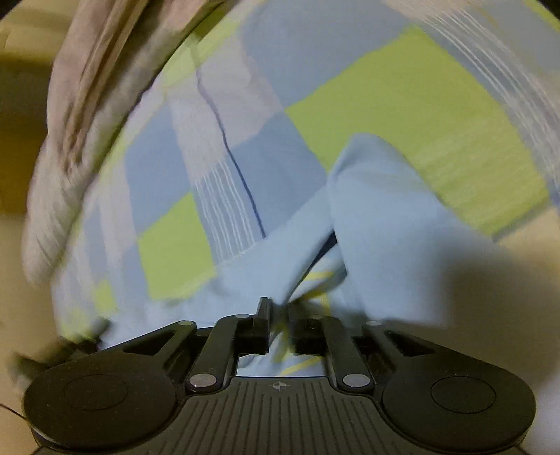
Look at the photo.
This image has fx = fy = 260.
1. camera distance: pixel (101, 178) less than pixel (474, 141)?
(A) No (B) Yes
(A) No
2. how far between pixel (111, 288) and pixel (101, 178)
(A) 25.6 cm (B) 51.5 cm (C) 103.6 cm
(A) 25.6 cm
3. Ranking pixel (203, 92) and pixel (420, 73) by distance from the camera, which comes out farther?
(A) pixel (203, 92) (B) pixel (420, 73)
(A) pixel (203, 92)
4. I'd like to know the distance between pixel (474, 141) and pixel (420, 73).
(A) 7.2 cm (B) 17.6 cm (C) 4.6 cm (D) 11.2 cm
(A) 7.2 cm
